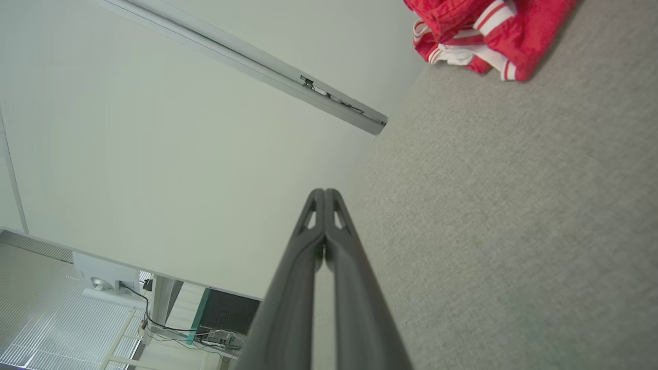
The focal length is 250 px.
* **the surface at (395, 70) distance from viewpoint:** 24 inches.
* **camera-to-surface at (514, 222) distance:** 6 inches.
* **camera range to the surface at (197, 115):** 27 inches.
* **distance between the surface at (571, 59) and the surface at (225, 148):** 29 inches.
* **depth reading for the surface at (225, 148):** 29 inches.
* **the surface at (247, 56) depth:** 24 inches.
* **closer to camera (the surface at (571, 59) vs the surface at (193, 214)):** The surface at (571, 59).
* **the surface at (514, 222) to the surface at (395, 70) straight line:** 22 inches.
